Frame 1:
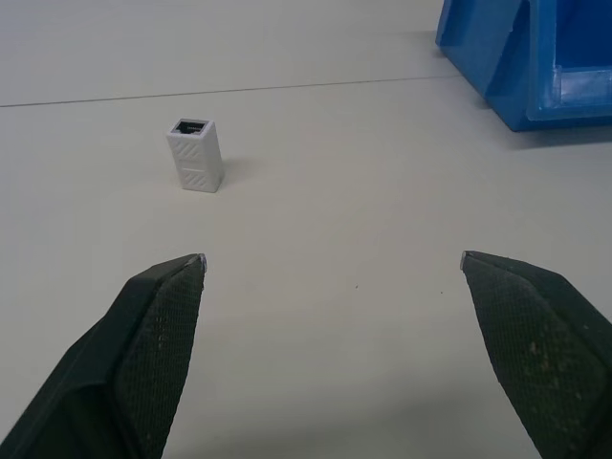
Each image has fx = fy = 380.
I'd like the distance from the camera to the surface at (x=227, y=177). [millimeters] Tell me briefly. Roughly 238 mm from the viewpoint.
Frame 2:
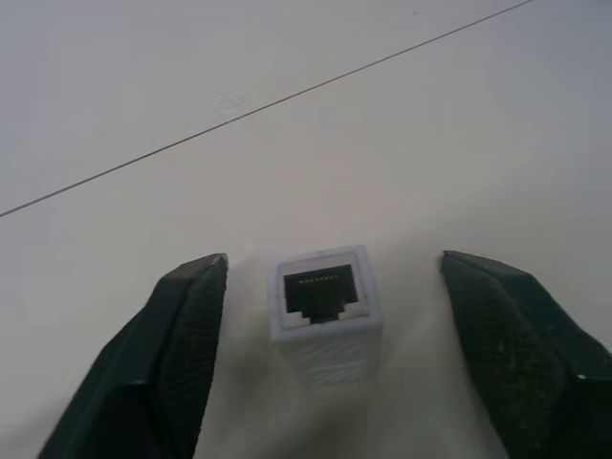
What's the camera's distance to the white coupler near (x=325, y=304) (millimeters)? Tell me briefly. 79 mm from the camera.
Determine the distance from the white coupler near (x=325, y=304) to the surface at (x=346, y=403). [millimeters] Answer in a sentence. The distance is about 37 mm.
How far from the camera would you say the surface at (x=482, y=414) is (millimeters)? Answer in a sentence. The surface at (x=482, y=414) sits about 91 mm away.
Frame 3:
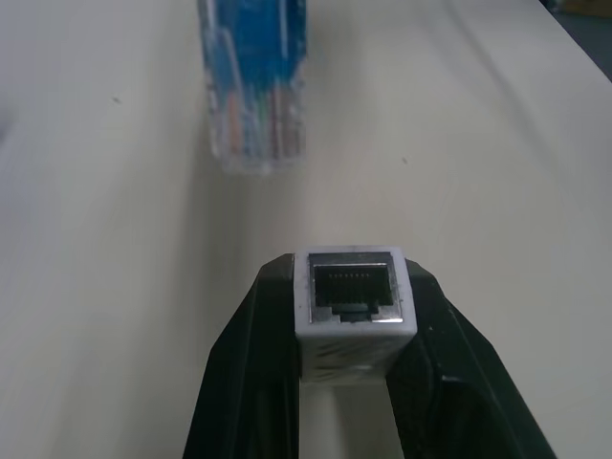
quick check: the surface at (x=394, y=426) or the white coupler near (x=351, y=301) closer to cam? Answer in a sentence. That's the white coupler near (x=351, y=301).
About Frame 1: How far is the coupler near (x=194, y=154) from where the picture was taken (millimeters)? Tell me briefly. Looks like 210 mm.
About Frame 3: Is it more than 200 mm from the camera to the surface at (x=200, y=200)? No.
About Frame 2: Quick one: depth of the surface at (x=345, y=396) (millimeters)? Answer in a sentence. The surface at (x=345, y=396) sits about 100 mm away.
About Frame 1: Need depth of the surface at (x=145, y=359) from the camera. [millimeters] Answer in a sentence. That's 66 mm.
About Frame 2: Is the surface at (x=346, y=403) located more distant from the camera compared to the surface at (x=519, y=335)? Yes.
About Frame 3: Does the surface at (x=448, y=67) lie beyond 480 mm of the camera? No.
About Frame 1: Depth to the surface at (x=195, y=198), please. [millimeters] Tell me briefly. 225 mm, roughly.
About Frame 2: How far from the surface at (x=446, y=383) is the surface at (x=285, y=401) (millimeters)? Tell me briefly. Roughly 42 mm in a straight line.
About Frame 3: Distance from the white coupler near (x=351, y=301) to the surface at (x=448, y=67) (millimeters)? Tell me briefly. Estimated: 184 mm.
